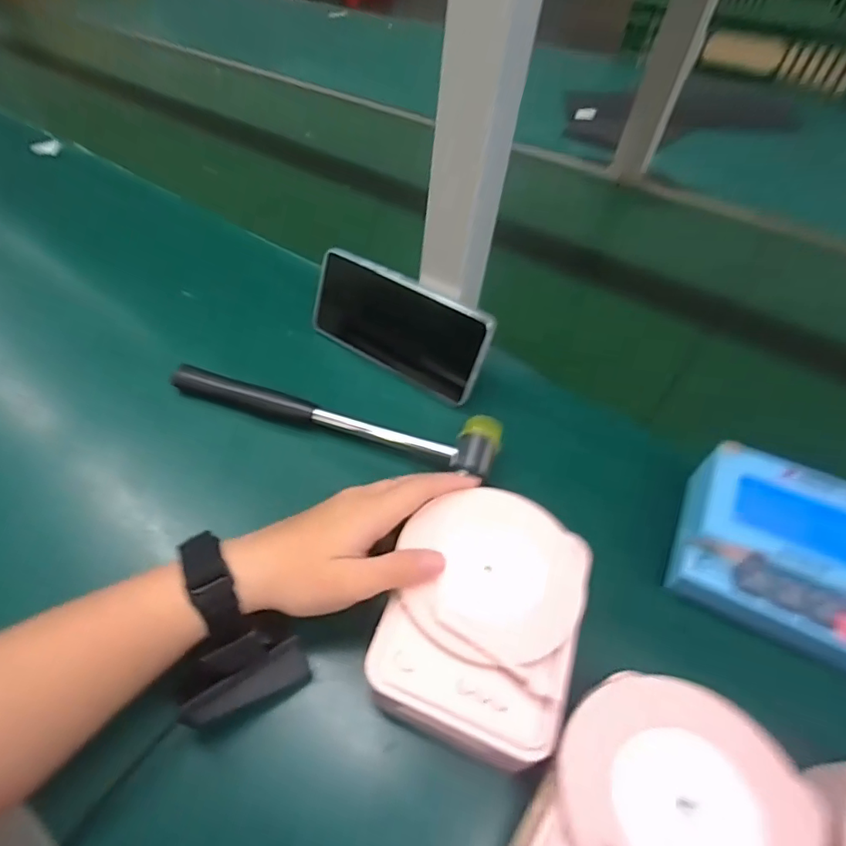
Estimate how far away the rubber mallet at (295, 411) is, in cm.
42.3
